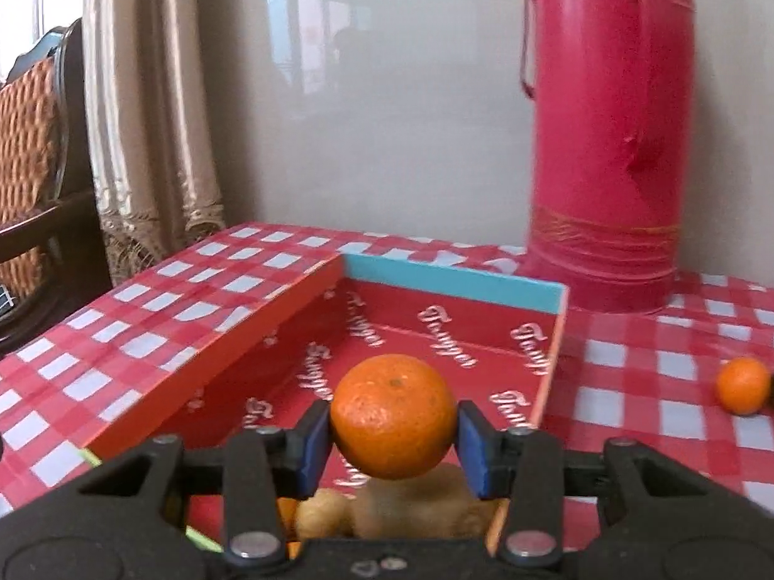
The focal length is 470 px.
The orange at <391, 408> has a width of 3.4 cm.
